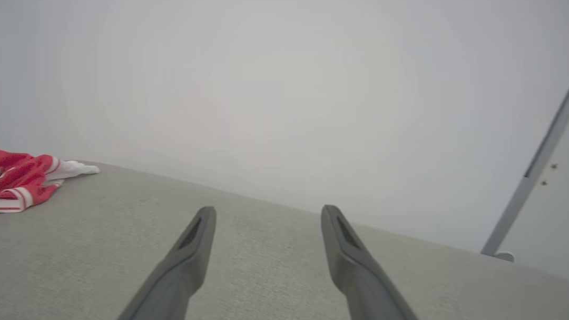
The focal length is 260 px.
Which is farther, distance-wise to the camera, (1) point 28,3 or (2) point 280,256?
(1) point 28,3

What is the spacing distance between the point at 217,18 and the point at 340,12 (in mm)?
244

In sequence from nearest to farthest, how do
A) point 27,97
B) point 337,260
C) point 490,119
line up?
point 337,260, point 490,119, point 27,97

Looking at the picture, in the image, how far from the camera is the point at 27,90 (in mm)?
702

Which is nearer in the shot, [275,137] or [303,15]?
[303,15]

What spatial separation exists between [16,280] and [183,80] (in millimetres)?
471

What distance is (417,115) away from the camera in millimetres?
524

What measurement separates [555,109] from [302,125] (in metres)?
0.446

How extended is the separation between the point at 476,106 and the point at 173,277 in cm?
58.6

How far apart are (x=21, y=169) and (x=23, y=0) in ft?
1.835

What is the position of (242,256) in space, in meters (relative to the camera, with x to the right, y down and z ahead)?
(-0.052, 0.121, 0.319)

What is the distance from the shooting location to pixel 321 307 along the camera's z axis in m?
0.267

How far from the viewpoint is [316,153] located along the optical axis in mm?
587

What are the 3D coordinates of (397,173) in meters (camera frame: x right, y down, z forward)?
(0.235, 0.029, 0.567)

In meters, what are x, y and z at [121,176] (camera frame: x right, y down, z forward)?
(-0.324, 0.032, 0.494)

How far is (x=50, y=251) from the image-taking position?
28.2 cm

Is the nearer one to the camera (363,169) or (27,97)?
(363,169)

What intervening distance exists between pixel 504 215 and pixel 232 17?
70.1cm

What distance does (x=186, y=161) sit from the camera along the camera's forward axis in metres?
0.661

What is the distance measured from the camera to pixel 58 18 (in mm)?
603

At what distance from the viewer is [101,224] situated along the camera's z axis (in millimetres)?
337

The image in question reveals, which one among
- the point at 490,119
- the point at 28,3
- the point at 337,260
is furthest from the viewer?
the point at 28,3

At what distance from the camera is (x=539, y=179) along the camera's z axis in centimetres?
55.8
